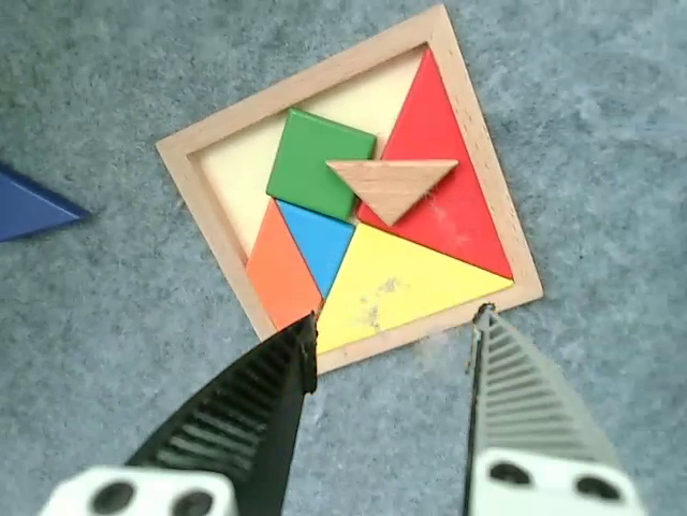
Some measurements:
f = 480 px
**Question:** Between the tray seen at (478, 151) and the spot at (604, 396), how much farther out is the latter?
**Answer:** Approx. 3.7 centimetres

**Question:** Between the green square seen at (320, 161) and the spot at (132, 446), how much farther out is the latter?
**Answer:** Approx. 6.6 centimetres

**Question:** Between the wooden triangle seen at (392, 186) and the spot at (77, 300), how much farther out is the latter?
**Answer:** Approx. 4.9 centimetres

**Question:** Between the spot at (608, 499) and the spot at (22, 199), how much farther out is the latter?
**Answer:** Approx. 13.6 centimetres

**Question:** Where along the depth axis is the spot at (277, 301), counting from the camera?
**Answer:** Approx. 20.9 centimetres

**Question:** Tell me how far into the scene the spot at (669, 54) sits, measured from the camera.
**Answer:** Approx. 17.3 centimetres

